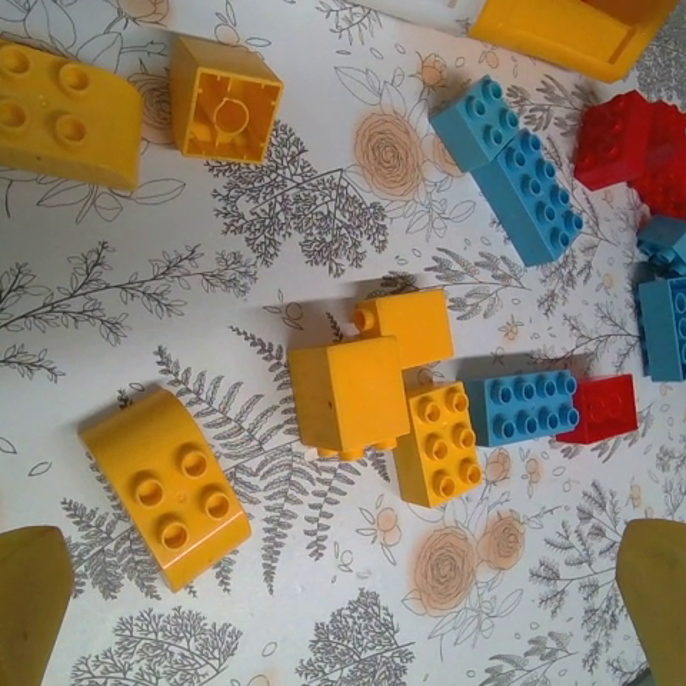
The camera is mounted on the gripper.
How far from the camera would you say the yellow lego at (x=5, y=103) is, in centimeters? 15.7
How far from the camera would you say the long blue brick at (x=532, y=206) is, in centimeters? 28.0
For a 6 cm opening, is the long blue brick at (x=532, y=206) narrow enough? yes
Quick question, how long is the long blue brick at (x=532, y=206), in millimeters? 61
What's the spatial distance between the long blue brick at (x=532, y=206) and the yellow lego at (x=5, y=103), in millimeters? 230
